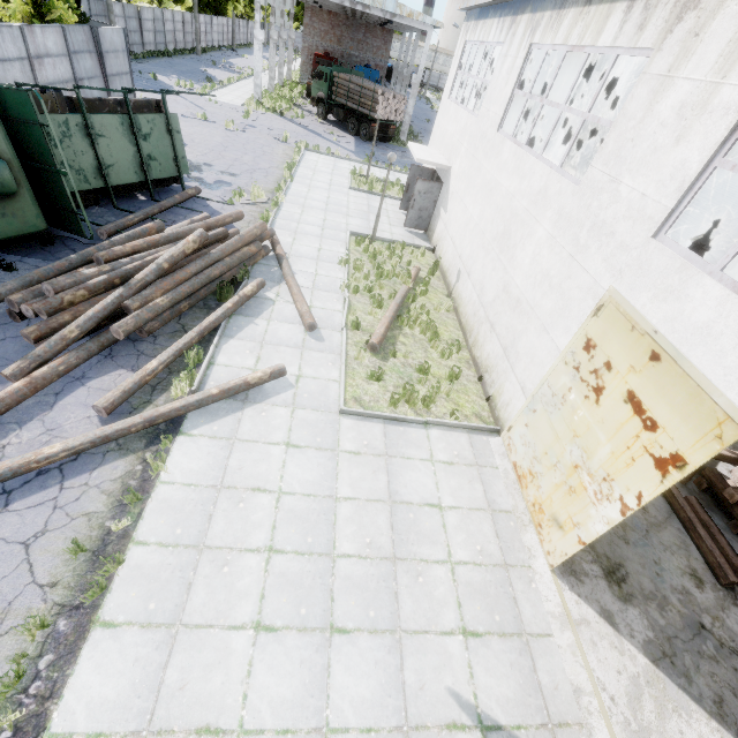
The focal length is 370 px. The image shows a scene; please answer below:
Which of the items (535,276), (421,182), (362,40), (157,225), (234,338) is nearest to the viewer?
(535,276)

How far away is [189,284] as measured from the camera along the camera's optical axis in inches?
365

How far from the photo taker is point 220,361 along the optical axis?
8469 millimetres

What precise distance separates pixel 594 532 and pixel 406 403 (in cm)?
438

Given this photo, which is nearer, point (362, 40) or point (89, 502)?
point (89, 502)

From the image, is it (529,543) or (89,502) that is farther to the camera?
(529,543)

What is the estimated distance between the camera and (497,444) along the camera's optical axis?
8391 mm

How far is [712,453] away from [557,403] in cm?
269

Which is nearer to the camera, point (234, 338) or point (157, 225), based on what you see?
point (234, 338)

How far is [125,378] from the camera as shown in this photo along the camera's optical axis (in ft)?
24.7

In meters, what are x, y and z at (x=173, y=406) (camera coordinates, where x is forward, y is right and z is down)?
(6.93, -3.67, 0.70)

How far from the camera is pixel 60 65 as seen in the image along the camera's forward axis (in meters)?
15.7

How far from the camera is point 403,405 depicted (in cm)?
872

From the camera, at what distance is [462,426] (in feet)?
28.0

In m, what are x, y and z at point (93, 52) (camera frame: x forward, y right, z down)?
(17.84, -13.30, -15.31)

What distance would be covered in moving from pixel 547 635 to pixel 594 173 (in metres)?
7.92

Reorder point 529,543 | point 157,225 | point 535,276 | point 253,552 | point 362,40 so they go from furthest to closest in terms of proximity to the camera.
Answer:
point 362,40 > point 157,225 > point 535,276 > point 529,543 > point 253,552

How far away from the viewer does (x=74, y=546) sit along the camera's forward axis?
16.6 ft

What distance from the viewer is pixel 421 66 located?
30.2 m

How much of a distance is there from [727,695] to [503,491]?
4.09 metres

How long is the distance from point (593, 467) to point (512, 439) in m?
2.29

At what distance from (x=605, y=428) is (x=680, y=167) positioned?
379 centimetres

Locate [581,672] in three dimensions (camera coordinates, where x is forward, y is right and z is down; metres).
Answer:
(5.38, 3.10, 4.43)
